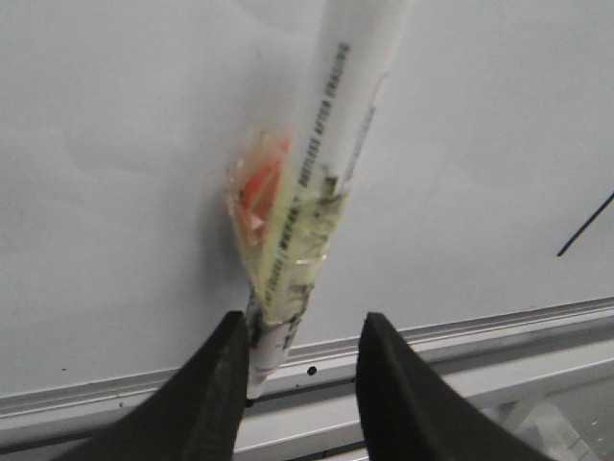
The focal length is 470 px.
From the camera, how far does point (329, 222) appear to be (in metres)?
0.101

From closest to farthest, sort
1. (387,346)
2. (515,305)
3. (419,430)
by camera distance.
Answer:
(419,430) → (387,346) → (515,305)

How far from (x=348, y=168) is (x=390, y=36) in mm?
25

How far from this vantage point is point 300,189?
9.5 cm

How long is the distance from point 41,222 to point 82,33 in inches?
1.67

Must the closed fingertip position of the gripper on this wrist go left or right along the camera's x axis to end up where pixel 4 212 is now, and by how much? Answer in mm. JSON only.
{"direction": "left", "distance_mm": 61}

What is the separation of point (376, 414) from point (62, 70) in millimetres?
85

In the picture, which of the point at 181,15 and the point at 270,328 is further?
the point at 270,328

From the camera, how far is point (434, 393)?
0.261 feet

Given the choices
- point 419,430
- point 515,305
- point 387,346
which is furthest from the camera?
point 515,305

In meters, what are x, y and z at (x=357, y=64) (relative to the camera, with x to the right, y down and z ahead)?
(0.009, -0.025, 0.082)

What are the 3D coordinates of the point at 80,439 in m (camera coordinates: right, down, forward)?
(-0.071, 0.071, 0.149)

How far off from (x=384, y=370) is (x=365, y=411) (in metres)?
0.018

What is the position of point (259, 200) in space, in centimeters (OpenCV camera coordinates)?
(-1.1, -0.3, 11.0)

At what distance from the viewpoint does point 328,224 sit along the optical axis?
0.332 ft

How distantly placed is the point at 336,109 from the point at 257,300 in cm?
5.4

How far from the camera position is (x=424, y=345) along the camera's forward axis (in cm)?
19.5

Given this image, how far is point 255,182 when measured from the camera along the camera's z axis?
11.0 centimetres

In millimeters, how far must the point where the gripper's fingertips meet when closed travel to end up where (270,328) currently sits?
10

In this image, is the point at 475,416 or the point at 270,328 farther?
the point at 270,328

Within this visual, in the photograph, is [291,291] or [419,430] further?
[291,291]

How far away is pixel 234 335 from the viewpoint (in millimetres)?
97

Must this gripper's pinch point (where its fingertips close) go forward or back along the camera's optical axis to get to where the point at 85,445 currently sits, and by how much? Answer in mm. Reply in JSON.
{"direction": "back", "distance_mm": 51}

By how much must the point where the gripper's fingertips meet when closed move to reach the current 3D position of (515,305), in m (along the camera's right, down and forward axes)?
(0.093, 0.009, 0.095)

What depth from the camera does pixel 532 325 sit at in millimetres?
222

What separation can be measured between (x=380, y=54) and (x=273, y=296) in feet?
0.197

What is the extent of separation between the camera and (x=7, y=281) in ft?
0.356
